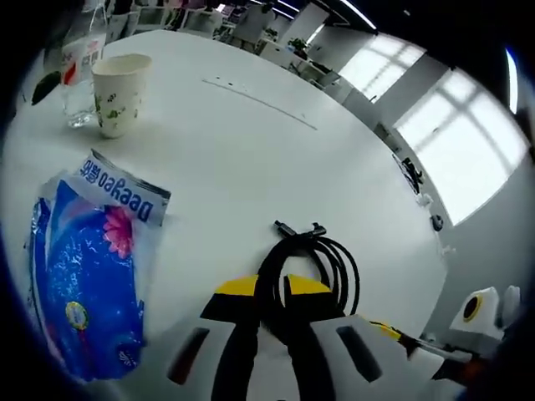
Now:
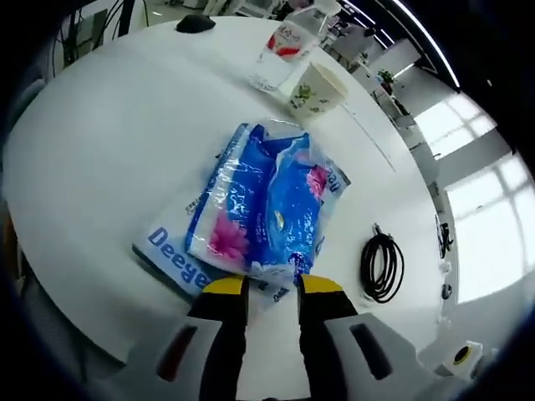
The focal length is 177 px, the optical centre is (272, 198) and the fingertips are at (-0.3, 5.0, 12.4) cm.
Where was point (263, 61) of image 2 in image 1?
[68, 96]
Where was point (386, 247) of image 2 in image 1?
[313, 249]
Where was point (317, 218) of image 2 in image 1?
[133, 278]
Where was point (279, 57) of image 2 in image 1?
[68, 85]
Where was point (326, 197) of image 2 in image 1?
[139, 234]
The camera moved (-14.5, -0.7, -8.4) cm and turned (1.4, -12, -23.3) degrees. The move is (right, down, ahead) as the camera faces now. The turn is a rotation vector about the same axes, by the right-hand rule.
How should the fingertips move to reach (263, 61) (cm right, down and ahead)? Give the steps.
Match in image 1: (68, 96)
Lens distortion: too large to triangulate
Estimated depth ≈ 18.5 cm
Right of the camera ≈ -1.2 cm
Down from the camera ≈ -18.5 cm
From the fingertips = (right, down, depth) − fingertips = (-1.2, -18.5, 18.5) − (-0.3, 5.0, 12.4) = (-0.9, -23.5, 6.1) cm
Would the fingertips close on that exact spot? no
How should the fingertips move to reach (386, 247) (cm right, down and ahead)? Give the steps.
Match in image 1: (313, 249)
Lens distortion: too large to triangulate
Estimated depth ≈ 25.1 cm
Right of the camera ≈ 19.8 cm
Down from the camera ≈ 8.5 cm
From the fingertips = (right, down, depth) − fingertips = (19.8, 8.5, 25.1) − (-0.3, 5.0, 12.4) = (20.1, 3.5, 12.7) cm
Would the fingertips close on that exact spot? no
